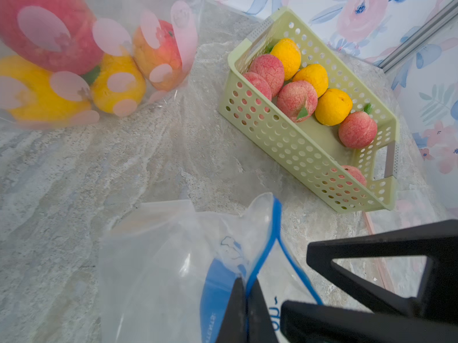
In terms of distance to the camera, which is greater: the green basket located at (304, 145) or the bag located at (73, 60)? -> The green basket.
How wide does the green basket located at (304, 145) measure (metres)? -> Roughly 0.298 metres.
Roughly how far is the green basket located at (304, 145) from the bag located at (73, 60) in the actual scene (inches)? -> Roughly 9.5 inches.
